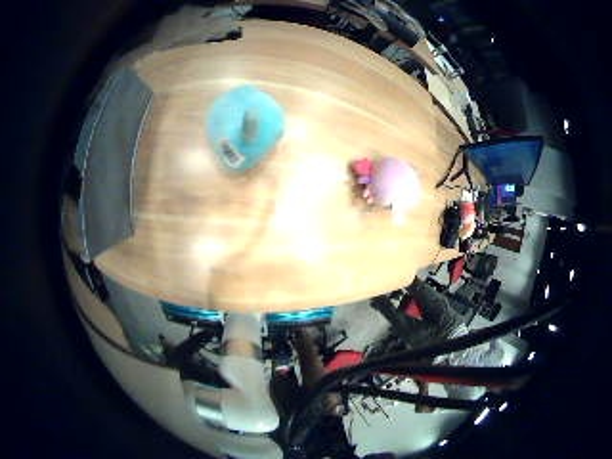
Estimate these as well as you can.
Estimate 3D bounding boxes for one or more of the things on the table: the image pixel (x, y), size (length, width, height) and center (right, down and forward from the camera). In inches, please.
light blue plate: [245, 123], [4.2, 4.0, 4.9], [-3.4, -5.4, 6.2] in
pink plush toy: [362, 169], [2.0, 1.4, 1.6], [4.2, -4.4, 10.1] in

